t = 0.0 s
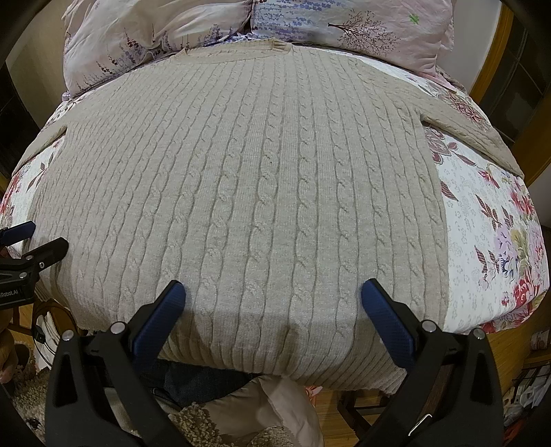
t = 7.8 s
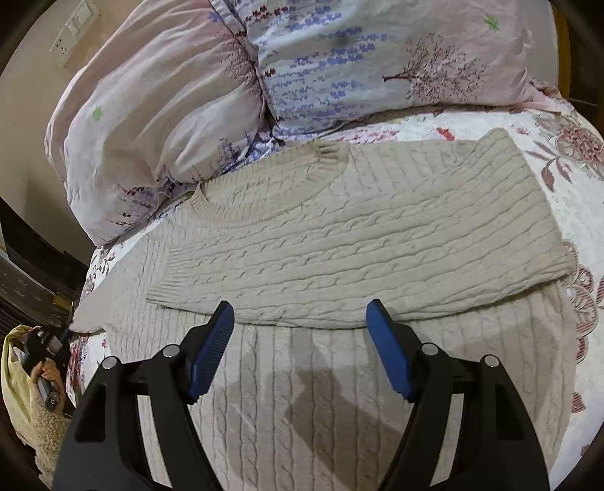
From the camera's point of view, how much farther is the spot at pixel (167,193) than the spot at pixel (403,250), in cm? 19.6
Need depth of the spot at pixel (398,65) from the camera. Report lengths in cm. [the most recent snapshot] 18.2
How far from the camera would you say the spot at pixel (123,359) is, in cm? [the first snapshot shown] 4.2
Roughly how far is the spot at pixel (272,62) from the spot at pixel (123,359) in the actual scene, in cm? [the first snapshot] 32.0
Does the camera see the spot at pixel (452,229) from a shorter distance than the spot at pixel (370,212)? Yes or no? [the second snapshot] Yes.
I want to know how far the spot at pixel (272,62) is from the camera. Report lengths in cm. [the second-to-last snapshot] 22.3
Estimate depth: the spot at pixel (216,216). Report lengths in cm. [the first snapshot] 11.2
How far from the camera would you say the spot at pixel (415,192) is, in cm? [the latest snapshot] 16.9
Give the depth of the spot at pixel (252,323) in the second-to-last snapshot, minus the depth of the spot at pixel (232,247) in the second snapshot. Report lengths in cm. -13.0
